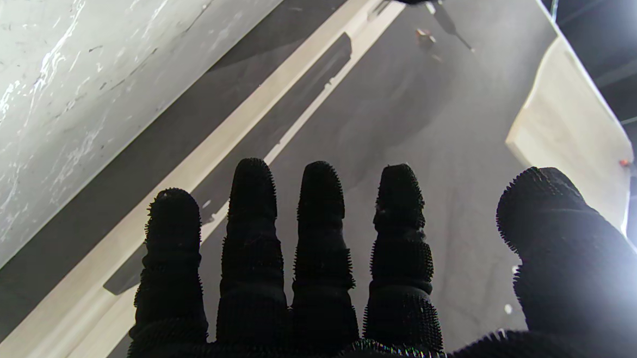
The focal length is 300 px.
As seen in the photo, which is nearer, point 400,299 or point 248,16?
point 400,299

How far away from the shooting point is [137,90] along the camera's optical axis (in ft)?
1.085

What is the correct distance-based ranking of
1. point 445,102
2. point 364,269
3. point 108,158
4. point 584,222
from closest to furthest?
1. point 584,222
2. point 108,158
3. point 364,269
4. point 445,102

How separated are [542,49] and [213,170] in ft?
3.553

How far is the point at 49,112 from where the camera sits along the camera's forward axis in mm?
235

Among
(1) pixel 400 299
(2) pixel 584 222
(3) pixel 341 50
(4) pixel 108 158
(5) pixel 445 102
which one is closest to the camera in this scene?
(2) pixel 584 222

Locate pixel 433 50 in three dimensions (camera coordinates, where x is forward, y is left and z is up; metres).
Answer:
(0.724, -0.282, 0.314)

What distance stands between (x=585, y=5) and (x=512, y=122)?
3.851 meters

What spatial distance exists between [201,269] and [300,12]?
1.631 feet

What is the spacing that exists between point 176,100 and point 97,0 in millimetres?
257

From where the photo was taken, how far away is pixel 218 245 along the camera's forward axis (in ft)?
1.441

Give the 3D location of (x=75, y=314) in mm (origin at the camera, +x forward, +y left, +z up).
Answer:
(353, 290, -162)

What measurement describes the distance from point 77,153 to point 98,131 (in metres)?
0.030

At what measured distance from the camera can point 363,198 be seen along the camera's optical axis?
1.845ft

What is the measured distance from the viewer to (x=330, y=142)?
0.556 meters

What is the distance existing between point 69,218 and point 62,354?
15.7cm

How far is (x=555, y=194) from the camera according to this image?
6.8 cm

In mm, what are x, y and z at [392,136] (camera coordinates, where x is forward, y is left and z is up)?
(621, -155, 89)

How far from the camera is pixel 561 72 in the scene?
968 mm

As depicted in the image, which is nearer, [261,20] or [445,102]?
[261,20]

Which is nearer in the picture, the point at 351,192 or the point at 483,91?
the point at 351,192

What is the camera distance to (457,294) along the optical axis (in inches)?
23.75

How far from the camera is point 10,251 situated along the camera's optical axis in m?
0.327
